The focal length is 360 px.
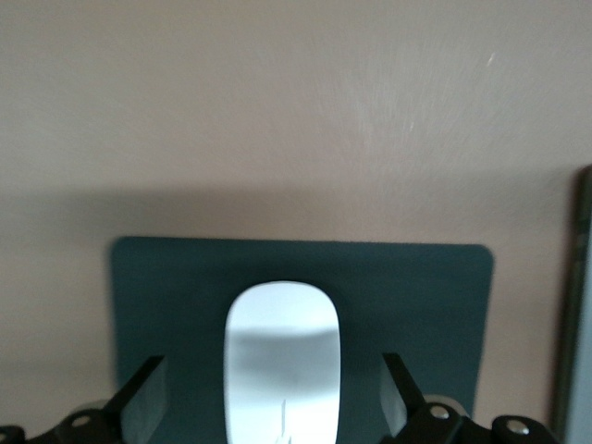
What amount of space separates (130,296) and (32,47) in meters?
0.127

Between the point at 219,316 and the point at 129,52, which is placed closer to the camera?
the point at 129,52

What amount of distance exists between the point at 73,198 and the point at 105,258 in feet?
0.111

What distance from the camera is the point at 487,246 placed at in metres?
0.193

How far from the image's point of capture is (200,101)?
6.80 inches

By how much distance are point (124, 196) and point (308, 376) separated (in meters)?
0.130

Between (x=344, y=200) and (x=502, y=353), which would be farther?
(x=502, y=353)

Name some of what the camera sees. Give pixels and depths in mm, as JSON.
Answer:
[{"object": "mouse", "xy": [282, 357], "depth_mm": 180}]

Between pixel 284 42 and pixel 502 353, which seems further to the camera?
pixel 502 353

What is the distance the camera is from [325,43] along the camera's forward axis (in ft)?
0.559

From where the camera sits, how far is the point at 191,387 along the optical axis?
201 millimetres

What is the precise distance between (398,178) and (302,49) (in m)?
0.079

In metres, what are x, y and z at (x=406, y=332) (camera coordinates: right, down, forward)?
(0.060, 0.060, 0.200)

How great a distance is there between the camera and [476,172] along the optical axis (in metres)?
0.185

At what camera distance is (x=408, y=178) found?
18.4 cm

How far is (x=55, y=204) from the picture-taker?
0.587ft

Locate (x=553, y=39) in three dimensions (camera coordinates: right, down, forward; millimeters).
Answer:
(125, -92, 175)

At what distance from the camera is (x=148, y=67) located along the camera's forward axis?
169mm
